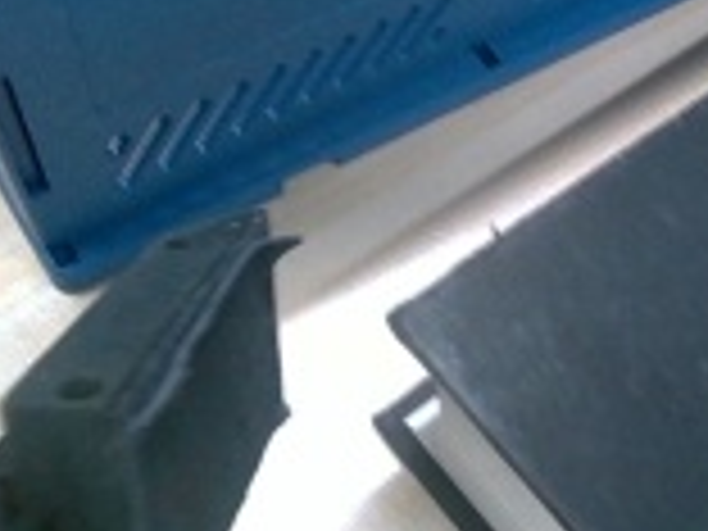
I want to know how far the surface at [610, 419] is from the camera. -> The surface at [610, 419] has a depth from the camera of 4.6 in.
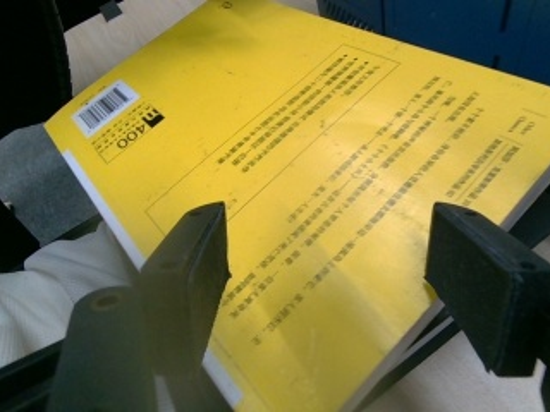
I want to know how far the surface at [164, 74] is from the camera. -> The surface at [164, 74] has a depth from the camera of 8.3 in.
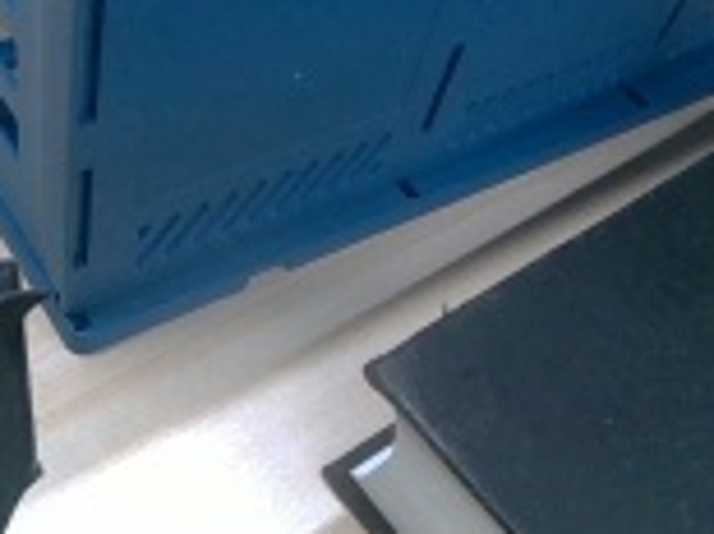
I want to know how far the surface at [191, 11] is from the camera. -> The surface at [191, 11] has a depth from the camera of 5.7 in.
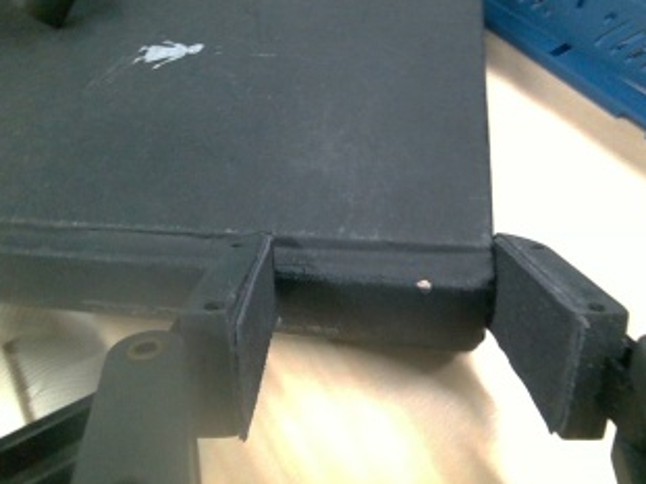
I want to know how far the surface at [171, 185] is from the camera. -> The surface at [171, 185] has a depth from the camera of 4.2 in.
